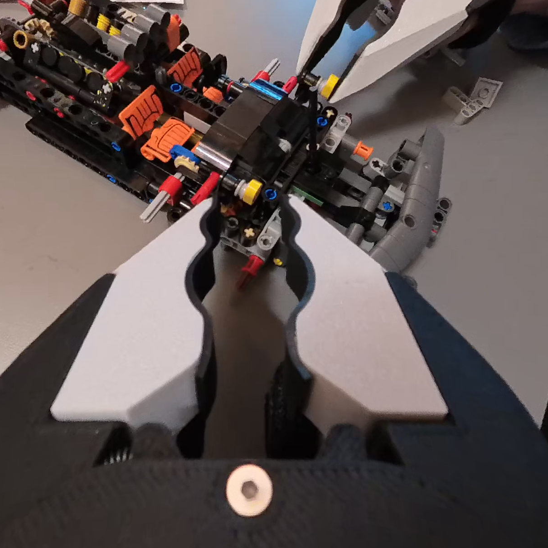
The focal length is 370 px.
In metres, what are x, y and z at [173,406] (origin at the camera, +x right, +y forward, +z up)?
(-0.019, 0.070, -0.024)

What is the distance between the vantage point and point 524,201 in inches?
8.75

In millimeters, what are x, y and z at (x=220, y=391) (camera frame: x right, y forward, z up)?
(-23, 155, -47)

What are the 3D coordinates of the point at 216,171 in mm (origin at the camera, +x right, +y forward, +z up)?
(-24, 143, 42)

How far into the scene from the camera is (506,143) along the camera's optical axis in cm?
23.6

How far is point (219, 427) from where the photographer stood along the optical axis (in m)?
0.151

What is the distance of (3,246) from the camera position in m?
0.153

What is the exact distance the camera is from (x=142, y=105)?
5.96 inches

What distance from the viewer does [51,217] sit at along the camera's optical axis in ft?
0.529

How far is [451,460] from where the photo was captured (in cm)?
6.1

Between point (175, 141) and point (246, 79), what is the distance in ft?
0.273

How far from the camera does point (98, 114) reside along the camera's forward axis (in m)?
0.150

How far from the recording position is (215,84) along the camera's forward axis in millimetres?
173
